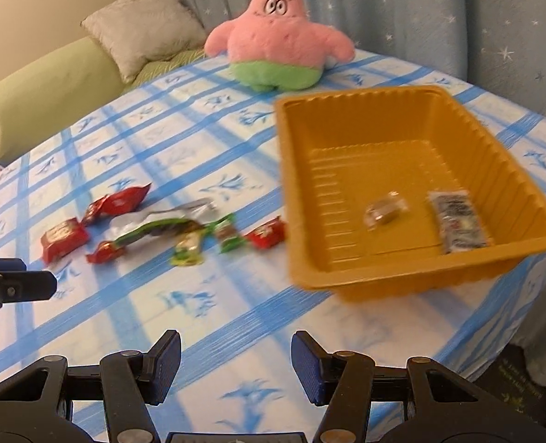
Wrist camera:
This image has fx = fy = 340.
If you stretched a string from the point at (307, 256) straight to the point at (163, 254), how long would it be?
Around 17.4 centimeters

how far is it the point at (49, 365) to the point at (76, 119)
Around 152.3 centimeters

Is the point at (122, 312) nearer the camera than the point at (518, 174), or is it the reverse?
The point at (518, 174)

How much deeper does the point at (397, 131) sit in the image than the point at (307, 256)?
Around 18.1 centimeters

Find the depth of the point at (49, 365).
Around 7.1 centimeters

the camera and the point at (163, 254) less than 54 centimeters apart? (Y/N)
Y

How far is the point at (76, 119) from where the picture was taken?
Around 128.3 centimeters

